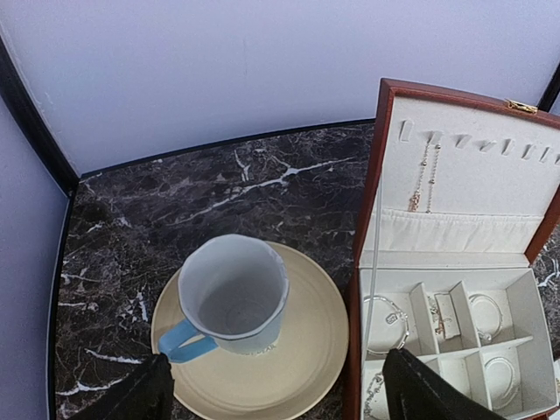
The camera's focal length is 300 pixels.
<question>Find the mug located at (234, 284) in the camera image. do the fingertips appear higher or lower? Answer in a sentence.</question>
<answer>In the camera image, the fingertips appear lower than the mug located at (234, 284).</answer>
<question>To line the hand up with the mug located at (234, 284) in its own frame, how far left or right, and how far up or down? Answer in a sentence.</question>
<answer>Move 39 millimetres left and 84 millimetres down.</answer>
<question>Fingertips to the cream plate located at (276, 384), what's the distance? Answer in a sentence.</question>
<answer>Distance is 204 millimetres.</answer>
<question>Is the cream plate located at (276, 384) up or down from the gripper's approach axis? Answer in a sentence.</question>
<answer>Go down.</answer>
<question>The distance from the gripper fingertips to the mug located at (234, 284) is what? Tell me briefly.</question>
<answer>approx 182 millimetres</answer>
